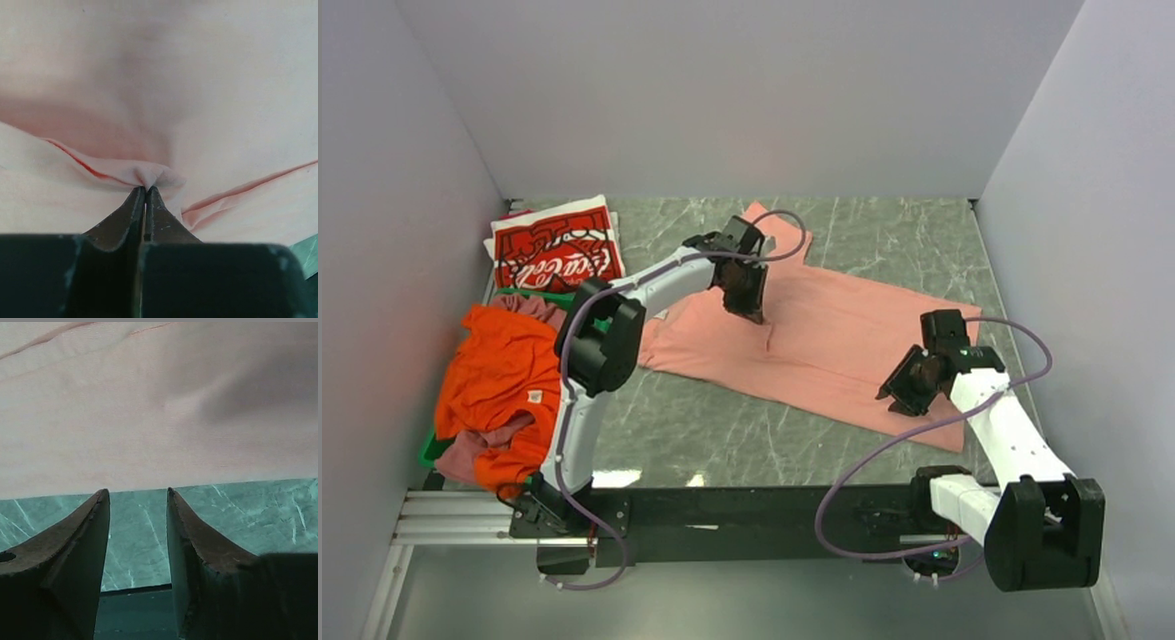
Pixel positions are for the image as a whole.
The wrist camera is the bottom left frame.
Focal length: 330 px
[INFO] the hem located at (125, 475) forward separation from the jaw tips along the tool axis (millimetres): 51
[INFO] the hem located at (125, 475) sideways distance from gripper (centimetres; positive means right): -1.1
